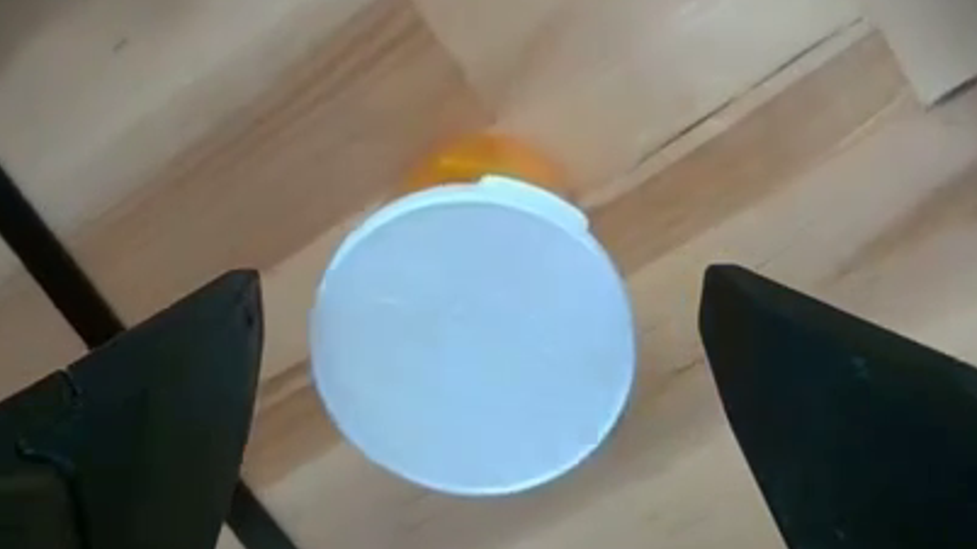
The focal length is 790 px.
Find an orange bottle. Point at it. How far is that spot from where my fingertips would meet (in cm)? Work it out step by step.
Where the fingertips would meet: at (491, 299), depth ≈ 10.9 cm
Orange bottle: at (475, 336), depth ≈ 10.9 cm
Forward = object depth - fingertip depth = 10.9 - 10.9 = 0.0 cm
Right of the fingertips ≈ -0.2 cm
Down from the fingertips ≈ 0.5 cm
Straight-line distance = √(forward² + right² + down²) = √(0.0² + (-0.2)² + 0.5²) = 0.5 cm
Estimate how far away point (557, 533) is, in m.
0.190
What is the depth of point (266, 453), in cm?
19.3
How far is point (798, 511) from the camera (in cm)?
8.5
